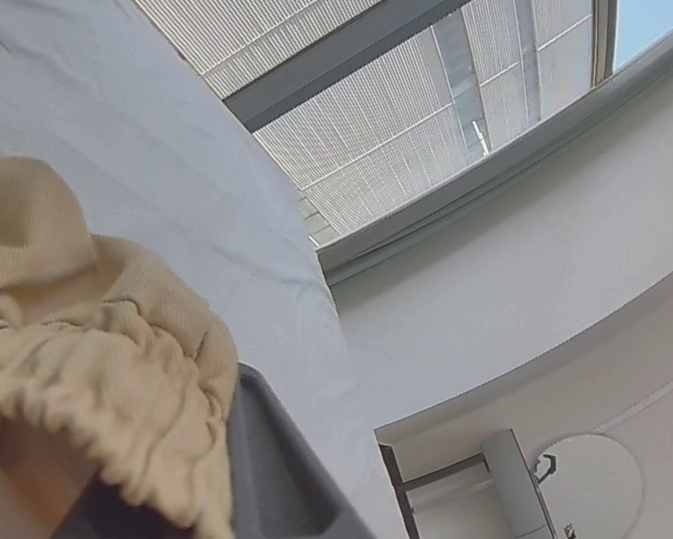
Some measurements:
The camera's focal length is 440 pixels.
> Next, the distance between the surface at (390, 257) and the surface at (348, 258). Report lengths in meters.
0.23 meters
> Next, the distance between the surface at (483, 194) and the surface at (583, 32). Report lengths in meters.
0.88 meters
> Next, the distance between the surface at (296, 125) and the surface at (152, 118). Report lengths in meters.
0.89 meters
